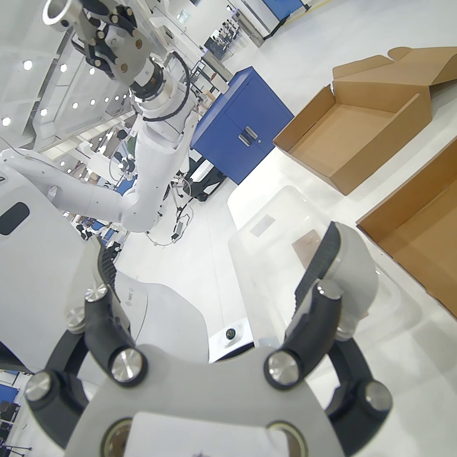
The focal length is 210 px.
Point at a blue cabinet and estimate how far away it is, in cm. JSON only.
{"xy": [240, 119], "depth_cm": 145.0}
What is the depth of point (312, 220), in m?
0.467
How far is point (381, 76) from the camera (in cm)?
45.0
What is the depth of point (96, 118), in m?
6.046
